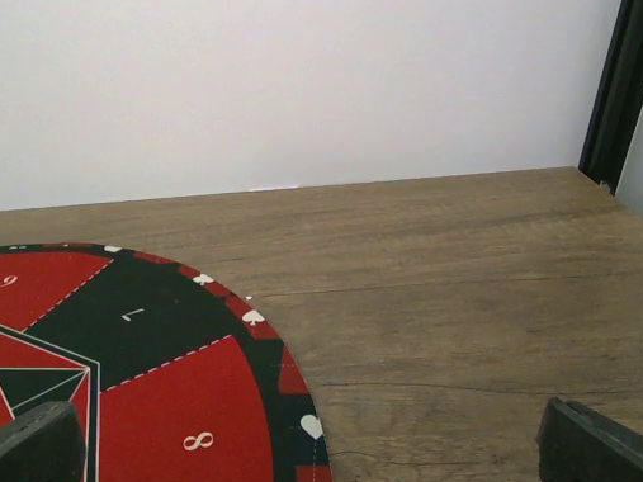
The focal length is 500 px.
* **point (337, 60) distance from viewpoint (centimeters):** 45
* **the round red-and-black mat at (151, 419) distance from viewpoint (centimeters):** 24
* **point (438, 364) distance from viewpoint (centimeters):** 27
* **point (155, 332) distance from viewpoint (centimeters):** 30
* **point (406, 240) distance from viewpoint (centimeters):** 38
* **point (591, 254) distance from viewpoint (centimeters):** 35
